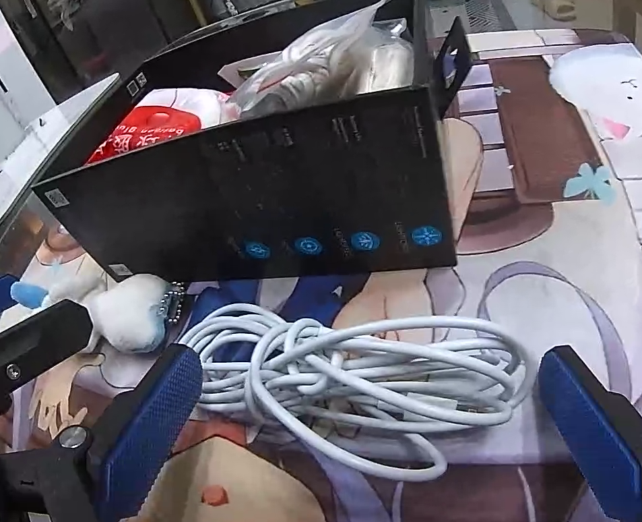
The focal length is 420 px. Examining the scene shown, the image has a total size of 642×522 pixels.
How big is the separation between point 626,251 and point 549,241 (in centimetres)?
3.1

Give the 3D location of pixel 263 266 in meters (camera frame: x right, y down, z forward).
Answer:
(-0.023, 0.002, 0.166)

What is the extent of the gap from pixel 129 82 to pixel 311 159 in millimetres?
166

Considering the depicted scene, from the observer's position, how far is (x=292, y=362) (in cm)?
11.8

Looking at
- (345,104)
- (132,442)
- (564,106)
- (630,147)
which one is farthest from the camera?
(564,106)

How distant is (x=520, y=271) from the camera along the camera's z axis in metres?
0.135

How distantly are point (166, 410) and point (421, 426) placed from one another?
70 millimetres

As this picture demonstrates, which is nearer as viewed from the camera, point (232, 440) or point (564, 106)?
point (232, 440)

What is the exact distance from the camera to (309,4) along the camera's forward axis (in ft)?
0.590

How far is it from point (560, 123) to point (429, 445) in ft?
0.540

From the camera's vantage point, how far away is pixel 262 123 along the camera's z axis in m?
0.110

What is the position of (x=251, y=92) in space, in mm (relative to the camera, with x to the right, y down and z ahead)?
(-23, -52, 120)

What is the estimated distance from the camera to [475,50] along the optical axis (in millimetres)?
246

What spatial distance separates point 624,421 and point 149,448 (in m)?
0.103

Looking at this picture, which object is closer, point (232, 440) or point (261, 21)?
point (232, 440)

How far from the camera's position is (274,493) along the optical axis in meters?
0.116

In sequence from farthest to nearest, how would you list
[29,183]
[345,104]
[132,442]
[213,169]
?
1. [29,183]
2. [213,169]
3. [345,104]
4. [132,442]

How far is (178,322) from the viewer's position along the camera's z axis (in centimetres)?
17.6

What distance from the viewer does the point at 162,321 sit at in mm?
165

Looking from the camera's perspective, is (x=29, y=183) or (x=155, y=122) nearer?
(x=155, y=122)

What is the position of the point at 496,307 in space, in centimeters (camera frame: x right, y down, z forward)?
(5.9, 1.6, 13.1)

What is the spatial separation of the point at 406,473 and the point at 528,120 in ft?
0.573

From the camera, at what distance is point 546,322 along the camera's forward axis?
0.120 m
